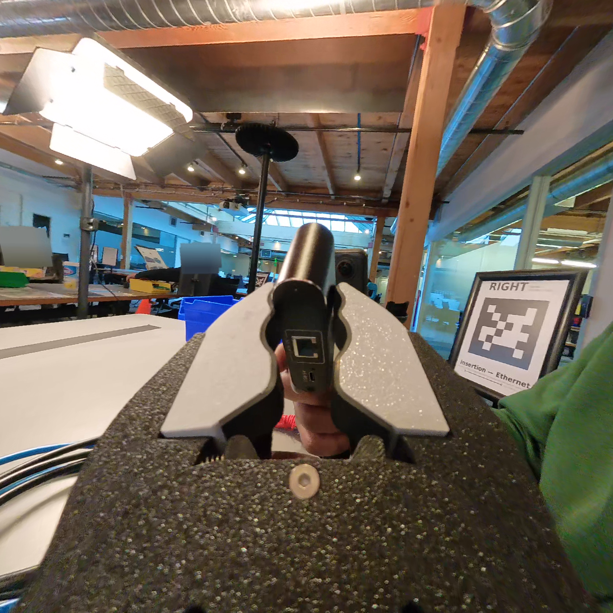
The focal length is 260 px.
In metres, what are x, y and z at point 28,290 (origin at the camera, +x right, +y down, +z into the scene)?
(-1.863, -0.110, 1.724)

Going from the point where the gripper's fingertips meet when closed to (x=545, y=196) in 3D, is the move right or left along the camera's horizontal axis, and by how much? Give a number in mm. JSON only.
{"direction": "right", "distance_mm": 2359}

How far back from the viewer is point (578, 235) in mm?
3847

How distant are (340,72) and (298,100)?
0.374 m

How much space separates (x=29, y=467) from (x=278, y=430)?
199mm

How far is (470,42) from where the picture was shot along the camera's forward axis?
228.9 centimetres

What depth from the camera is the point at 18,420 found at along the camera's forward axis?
254 millimetres

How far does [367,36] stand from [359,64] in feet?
0.577

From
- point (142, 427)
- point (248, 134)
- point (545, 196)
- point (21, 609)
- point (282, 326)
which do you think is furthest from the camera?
point (545, 196)

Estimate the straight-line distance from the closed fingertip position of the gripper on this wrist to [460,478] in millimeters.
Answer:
106

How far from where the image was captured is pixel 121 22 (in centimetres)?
176.5

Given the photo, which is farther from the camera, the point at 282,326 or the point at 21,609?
the point at 282,326

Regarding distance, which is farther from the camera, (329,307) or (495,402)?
(495,402)

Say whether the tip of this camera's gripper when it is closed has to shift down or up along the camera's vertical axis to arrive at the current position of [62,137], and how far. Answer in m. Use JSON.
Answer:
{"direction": "up", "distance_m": 0.386}

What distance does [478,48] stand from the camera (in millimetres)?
2357

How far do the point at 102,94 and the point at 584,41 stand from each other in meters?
3.572

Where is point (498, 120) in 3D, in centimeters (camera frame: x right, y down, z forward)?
(247.3, -239.9, 331.2)

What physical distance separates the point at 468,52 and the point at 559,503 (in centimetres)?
360.6

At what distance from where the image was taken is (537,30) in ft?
4.865

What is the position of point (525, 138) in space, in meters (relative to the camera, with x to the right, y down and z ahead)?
(2.410, -1.847, 2.832)

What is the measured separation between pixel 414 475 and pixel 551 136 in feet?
11.914

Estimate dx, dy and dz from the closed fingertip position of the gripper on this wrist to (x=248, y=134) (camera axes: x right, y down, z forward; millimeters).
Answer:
(-352, -1034, 1419)

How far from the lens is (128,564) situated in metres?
0.040

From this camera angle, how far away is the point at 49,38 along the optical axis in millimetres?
2288

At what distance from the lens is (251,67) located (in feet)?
7.263

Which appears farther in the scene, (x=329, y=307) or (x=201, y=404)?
(x=329, y=307)

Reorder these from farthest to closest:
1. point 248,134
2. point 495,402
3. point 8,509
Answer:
point 248,134 > point 495,402 > point 8,509
